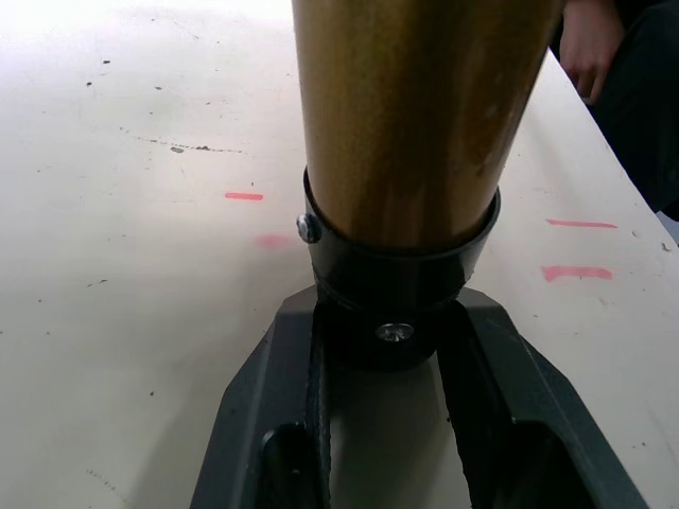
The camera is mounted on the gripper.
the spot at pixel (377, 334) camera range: 7 centimeters
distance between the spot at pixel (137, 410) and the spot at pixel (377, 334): 5 centimeters
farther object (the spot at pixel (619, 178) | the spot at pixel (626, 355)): the spot at pixel (619, 178)
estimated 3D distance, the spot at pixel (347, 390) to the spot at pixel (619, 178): 13 centimeters
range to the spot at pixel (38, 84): 15 centimeters
